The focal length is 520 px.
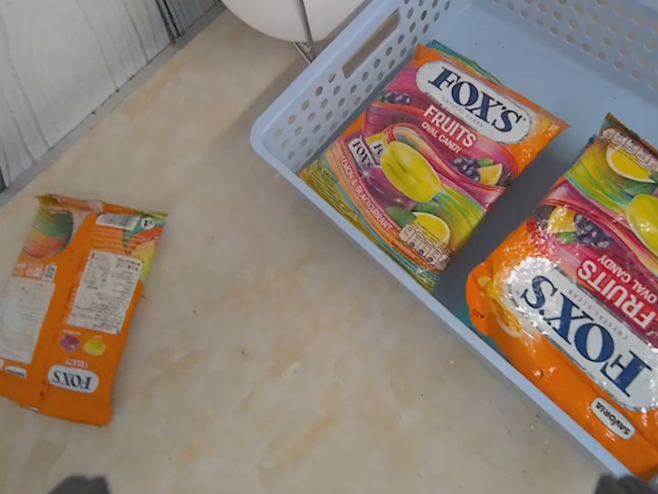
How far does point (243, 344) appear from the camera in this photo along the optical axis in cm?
40.9

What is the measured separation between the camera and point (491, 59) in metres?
0.432

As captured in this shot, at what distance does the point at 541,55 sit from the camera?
0.423 m

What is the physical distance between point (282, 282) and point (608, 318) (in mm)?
228

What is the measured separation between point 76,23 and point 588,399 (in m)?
0.493

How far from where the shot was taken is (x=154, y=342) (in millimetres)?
425

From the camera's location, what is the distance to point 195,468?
1.277 feet

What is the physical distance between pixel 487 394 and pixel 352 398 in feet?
0.303

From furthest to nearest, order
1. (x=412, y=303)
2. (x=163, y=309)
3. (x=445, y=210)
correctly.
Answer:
(x=163, y=309) > (x=412, y=303) > (x=445, y=210)

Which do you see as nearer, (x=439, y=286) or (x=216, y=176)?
(x=439, y=286)

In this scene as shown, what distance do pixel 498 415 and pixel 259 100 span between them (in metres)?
0.312

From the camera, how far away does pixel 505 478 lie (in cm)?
34.6

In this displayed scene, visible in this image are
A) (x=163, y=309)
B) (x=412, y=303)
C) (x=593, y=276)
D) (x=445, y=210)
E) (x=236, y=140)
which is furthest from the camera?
(x=236, y=140)

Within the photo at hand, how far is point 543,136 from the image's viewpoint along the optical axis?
36.3cm

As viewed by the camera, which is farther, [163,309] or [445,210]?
[163,309]

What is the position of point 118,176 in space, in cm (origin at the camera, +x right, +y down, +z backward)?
(-19.5, -6.2, -48.1)

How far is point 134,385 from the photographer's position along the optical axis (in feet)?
1.370

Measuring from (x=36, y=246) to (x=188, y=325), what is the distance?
0.153 m

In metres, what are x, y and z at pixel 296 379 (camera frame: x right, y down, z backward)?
(-0.024, 0.089, -0.393)

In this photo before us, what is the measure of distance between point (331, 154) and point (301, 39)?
104mm

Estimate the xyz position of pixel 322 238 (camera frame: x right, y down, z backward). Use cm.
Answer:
(-0.4, -0.7, -42.0)

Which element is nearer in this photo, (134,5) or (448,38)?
(448,38)

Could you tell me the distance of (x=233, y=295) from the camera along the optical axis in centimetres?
42.2
